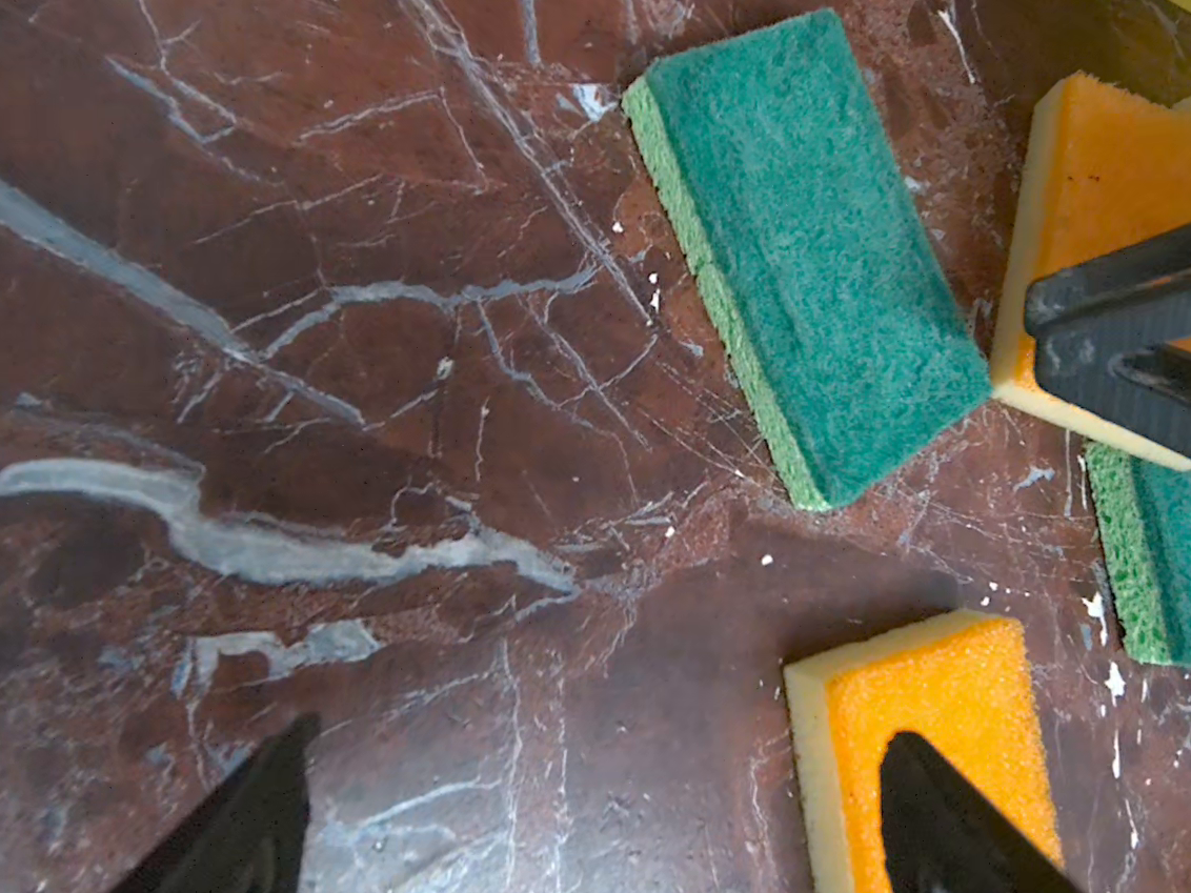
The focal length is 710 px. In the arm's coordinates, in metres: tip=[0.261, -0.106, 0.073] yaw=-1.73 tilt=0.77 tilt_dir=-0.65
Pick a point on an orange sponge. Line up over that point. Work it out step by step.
Orange sponge: pixel (937, 678)
Where the gripper would land: (457, 682)
Error right in the image ≈ 0.122 m
Error up in the image ≈ -0.007 m
Image right, in the arm's axes = (cos(yaw), sin(yaw)) = (cos(-1.73), sin(-1.73)) = (-0.159, -0.987)
Image up, in the arm's axes = (-sin(yaw), cos(yaw)) = (0.987, -0.159)
Move = error right × image right + error up × image up = 0.122 × (-0.159, -0.987) + (-0.007) × (0.987, -0.159) = (-0.026, -0.119) m
Target = tip + move = (0.261, -0.106) + (-0.026, -0.119) = (0.235, -0.225) m
Distance to move = √((-0.026)² + (-0.119)²) = 0.122 m
Lined up before moving (within 0.02 m)? 0.122 ≥ 0.02, so no
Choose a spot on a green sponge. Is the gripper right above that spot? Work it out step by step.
Green sponge: pixel (861, 367)
Where the gripper would land: (457, 682)
Error right in the image ≈ 0.101 m
Error up in the image ≈ 0.069 m
Image right, in the arm's axes = (cos(yaw), sin(yaw)) = (cos(-1.73), sin(-1.73)) = (-0.159, -0.987)
Image up, in the arm's axes = (-sin(yaw), cos(yaw)) = (0.987, -0.159)
Move = error right × image right + error up × image up = 0.101 × (-0.159, -0.987) + 0.069 × (0.987, -0.159) = (0.052, -0.111) m
Target = tip + move = (0.261, -0.106) + (0.052, -0.111) = (0.313, -0.217) m
Distance to move = √(0.052² + (-0.111)²) = 0.123 m
Lined up (within 0.02 m)? 0.123 ≥ 0.02, so no
